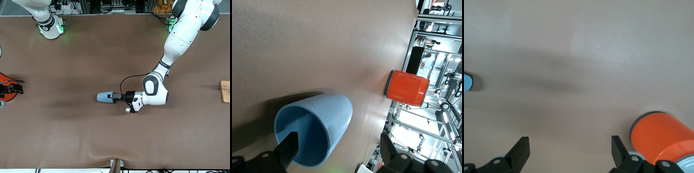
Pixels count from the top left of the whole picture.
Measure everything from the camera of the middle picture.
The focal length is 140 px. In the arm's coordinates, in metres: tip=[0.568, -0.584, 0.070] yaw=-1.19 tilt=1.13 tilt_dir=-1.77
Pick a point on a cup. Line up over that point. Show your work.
Cup: at (334, 114)
Going straight down, the gripper lands at: (336, 139)
Error right in the image: about 0.016 m
Error up in the image: about 0.021 m
Image right, in the arm's axes = (cos(yaw), sin(yaw)) = (cos(-1.19), sin(-1.19)) = (0.372, -0.928)
Image up, in the arm's axes = (-sin(yaw), cos(yaw)) = (0.928, 0.372)
Move = error right * image right + error up * image up = 0.016 * (0.372, -0.928) + 0.021 * (0.928, 0.372) = (0.025, -0.007) m
New position = tip + move = (0.568, -0.584) + (0.025, -0.007) = (0.593, -0.591) m
Length of the move = sqrt(0.025^2 + (-0.007)^2) = 0.026 m
Lined up before the move (within 0.02 m)? 0.026 >= 0.02, so no
